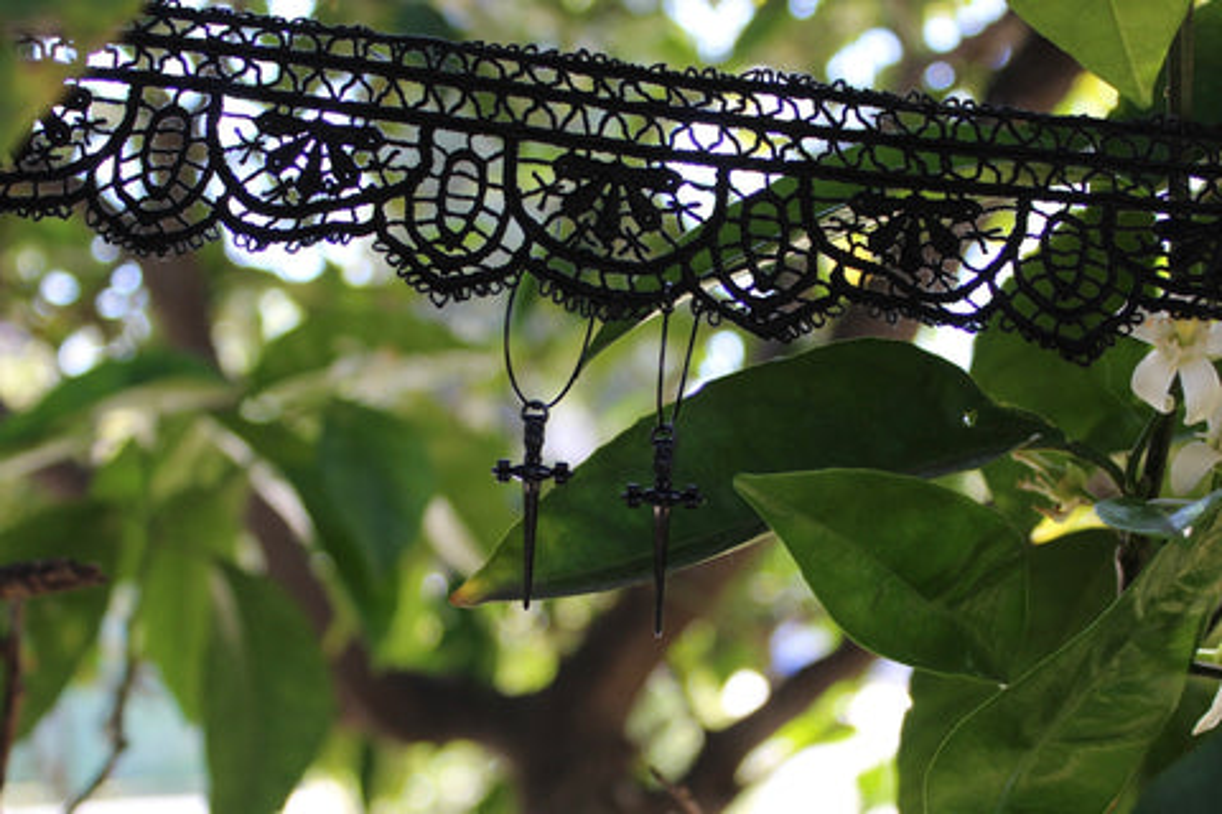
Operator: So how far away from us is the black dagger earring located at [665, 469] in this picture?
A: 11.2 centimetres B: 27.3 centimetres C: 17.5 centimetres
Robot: B
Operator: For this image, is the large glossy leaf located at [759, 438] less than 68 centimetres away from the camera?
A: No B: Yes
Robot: B
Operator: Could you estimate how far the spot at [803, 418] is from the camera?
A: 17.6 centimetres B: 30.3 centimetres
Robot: B
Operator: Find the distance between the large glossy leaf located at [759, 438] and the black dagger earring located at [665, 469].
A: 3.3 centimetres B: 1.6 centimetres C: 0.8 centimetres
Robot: A
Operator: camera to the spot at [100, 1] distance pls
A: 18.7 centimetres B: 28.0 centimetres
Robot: A
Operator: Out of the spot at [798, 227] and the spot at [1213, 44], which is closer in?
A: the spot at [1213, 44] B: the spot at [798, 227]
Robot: B
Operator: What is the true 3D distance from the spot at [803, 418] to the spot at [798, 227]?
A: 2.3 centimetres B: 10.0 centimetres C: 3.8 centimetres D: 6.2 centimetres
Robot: C
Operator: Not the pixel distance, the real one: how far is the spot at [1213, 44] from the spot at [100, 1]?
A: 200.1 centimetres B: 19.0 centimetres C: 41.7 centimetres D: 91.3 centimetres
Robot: B
